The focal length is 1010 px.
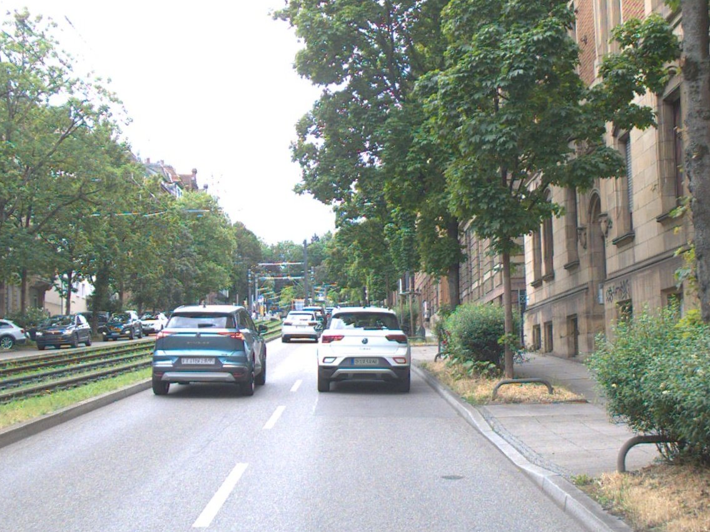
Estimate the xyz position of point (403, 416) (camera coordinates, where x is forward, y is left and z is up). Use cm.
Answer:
(1492, -72, -213)

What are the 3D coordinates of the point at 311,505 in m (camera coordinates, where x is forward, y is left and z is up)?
(8.00, 0.35, -1.82)

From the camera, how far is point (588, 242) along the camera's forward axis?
22.8 meters

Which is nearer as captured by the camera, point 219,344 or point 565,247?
point 219,344

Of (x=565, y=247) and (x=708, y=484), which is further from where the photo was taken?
(x=565, y=247)

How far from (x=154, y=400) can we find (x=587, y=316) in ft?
33.9

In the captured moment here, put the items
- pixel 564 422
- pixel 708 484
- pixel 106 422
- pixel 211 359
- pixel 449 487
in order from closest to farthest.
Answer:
pixel 708 484
pixel 449 487
pixel 564 422
pixel 106 422
pixel 211 359

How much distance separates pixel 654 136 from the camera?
17765mm

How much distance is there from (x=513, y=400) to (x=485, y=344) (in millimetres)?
2287

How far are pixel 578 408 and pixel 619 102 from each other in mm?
5216

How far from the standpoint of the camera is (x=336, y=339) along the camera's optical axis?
18.2 meters

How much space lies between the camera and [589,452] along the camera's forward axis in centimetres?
1023

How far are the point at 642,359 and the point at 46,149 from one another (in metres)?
43.6

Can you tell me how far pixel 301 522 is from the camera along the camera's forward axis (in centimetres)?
735

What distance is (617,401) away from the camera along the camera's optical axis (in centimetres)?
797

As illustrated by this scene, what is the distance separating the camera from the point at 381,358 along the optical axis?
59.3 feet

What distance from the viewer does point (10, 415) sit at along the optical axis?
14501 millimetres

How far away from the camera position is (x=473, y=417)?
13915mm

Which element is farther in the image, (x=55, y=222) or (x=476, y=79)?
(x=55, y=222)

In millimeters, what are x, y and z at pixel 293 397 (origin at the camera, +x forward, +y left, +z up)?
(17958, 1095, -2241)

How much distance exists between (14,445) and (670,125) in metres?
11.9

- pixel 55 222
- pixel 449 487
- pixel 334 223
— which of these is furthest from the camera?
pixel 55 222

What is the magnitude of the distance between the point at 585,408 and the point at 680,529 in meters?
7.92
